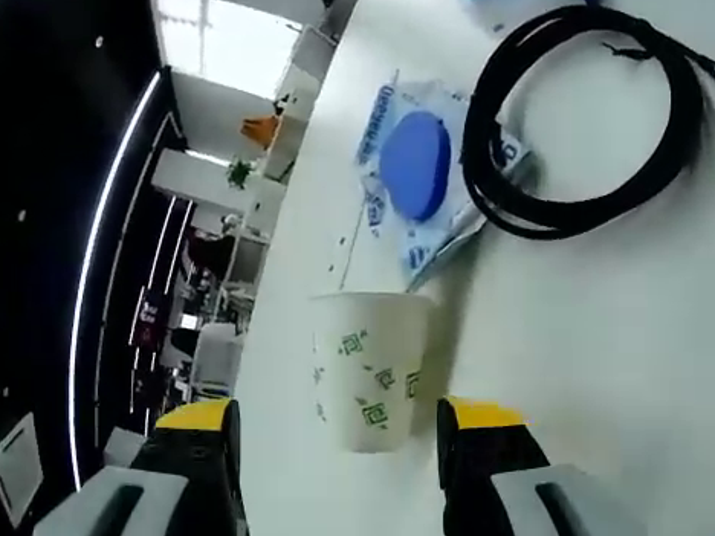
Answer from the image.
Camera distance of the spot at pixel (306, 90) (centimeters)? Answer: Approximately 266.3 cm.
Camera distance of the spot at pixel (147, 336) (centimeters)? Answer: Approximately 274.9 cm.
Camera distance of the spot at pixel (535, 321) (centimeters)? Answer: Approximately 12.6 cm.
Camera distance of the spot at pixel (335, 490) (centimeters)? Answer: Approximately 23.2 cm.
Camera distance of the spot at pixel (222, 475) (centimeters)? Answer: Approximately 6.7 cm.
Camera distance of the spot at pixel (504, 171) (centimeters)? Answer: Approximately 14.8 cm.
